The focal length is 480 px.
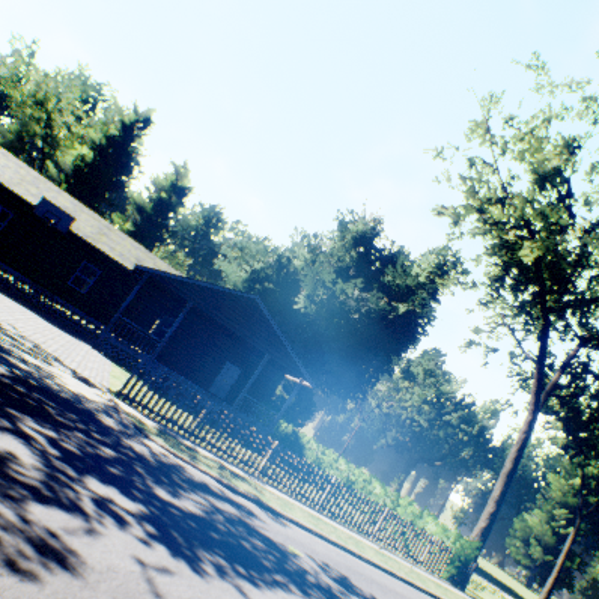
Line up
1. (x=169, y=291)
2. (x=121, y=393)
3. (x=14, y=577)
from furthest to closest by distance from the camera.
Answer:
(x=169, y=291), (x=121, y=393), (x=14, y=577)

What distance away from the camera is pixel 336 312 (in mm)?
37870

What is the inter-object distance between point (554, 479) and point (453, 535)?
60517 mm

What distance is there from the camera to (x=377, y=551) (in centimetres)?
1398

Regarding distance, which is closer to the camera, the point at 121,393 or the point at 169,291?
the point at 121,393

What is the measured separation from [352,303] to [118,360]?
807 inches

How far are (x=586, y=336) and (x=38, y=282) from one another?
30.2m

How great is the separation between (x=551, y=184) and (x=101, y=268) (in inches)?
938

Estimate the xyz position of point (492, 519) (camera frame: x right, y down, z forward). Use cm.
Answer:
(870, 994, 2014)

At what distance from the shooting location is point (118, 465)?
763 centimetres

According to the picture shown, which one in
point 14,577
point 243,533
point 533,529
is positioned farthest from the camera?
point 533,529

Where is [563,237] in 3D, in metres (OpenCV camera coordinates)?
(13.07, -2.96, 23.32)

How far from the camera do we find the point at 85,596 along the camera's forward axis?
3760 millimetres

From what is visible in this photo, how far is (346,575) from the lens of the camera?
9.36m

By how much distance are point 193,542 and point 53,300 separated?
24.9m

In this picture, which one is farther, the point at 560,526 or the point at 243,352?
the point at 560,526

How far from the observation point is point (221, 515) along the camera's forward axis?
831 cm

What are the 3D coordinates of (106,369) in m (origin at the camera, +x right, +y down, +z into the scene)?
(-7.39, 2.82, 18.95)

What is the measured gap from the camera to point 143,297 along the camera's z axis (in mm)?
29301

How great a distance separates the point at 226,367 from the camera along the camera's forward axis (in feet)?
101

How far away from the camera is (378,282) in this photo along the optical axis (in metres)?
47.4

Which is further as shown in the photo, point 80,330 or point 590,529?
point 590,529

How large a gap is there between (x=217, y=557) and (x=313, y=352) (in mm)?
37545
